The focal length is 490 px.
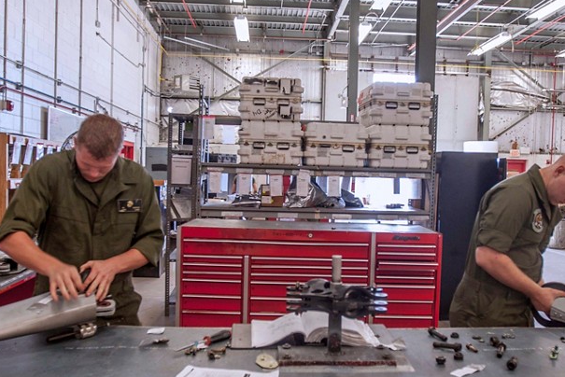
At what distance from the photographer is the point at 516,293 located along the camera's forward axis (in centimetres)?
219

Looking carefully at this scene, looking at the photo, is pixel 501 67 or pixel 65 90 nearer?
pixel 65 90

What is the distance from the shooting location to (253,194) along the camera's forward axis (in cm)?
620

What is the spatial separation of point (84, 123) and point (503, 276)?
187cm

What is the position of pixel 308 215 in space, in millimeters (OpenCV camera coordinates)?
(273, 265, 4768)

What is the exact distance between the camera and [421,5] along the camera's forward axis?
17.2ft

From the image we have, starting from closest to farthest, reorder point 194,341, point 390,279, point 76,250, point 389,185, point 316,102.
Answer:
point 194,341 → point 76,250 → point 390,279 → point 389,185 → point 316,102

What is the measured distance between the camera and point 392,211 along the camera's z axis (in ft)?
15.5

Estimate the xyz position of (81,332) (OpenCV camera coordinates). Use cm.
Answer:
(-70, 51, 178)

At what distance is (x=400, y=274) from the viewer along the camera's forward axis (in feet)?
12.8

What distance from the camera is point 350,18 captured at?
9.23m

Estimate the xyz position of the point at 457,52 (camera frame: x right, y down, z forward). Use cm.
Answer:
(479, -367, 1320)

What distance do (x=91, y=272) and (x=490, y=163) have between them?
4150 millimetres

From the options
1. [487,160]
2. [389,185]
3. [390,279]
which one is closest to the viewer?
[390,279]

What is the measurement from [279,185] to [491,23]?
280 inches

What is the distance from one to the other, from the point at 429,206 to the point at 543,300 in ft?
8.75

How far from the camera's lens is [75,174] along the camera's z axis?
2212 millimetres

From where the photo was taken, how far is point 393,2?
1052 centimetres

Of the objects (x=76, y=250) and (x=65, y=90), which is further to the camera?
(x=65, y=90)

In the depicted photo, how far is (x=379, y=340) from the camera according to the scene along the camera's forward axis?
177 cm

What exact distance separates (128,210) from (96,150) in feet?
1.03

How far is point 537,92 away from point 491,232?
42.4 feet
